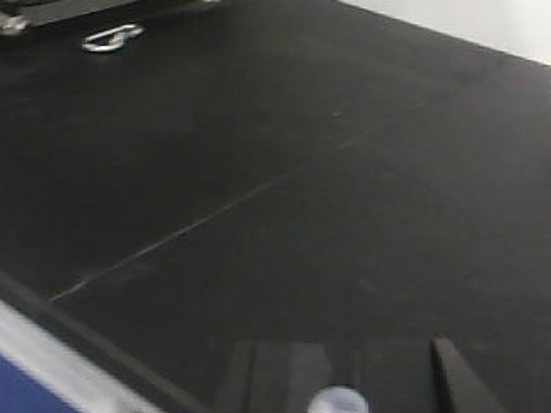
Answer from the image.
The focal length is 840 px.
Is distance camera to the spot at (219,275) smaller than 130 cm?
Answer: Yes.
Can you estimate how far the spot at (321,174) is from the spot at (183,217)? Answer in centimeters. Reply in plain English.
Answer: Straight-line distance, the spot at (183,217) to the spot at (321,174): 14.4 cm.
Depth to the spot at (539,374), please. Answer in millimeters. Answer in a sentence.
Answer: The spot at (539,374) has a depth from the camera of 543 mm.
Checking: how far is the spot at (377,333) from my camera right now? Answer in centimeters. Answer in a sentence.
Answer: The spot at (377,333) is at a depth of 56.9 cm.
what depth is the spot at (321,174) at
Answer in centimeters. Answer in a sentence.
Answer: Relative to the camera, the spot at (321,174) sits at a depth of 75.8 cm.
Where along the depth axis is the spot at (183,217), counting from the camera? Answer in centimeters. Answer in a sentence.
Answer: The camera sees the spot at (183,217) at a depth of 67.9 cm.
